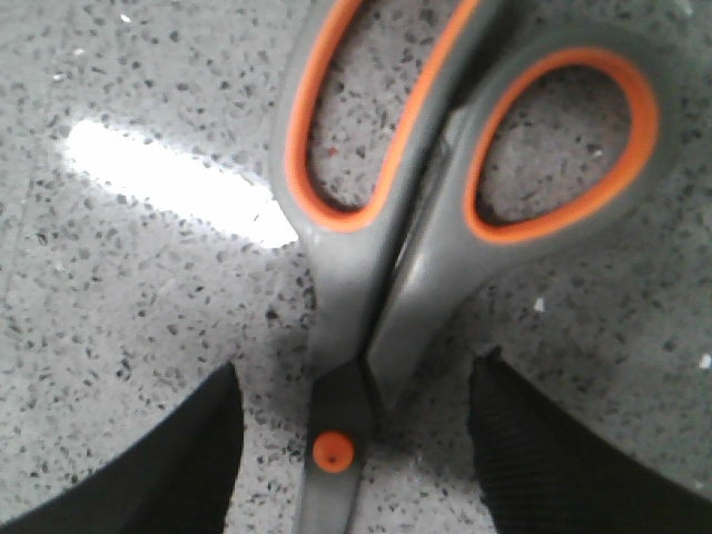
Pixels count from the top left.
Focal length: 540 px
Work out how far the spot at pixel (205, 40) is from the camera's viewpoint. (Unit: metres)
about 0.124 m
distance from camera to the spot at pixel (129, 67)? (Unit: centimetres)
about 12.7 cm
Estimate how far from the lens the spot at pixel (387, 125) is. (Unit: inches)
about 4.8 in
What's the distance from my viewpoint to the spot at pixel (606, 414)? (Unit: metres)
about 0.132 m
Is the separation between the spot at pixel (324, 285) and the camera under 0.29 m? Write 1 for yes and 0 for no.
1
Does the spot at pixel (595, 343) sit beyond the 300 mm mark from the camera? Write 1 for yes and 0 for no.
0
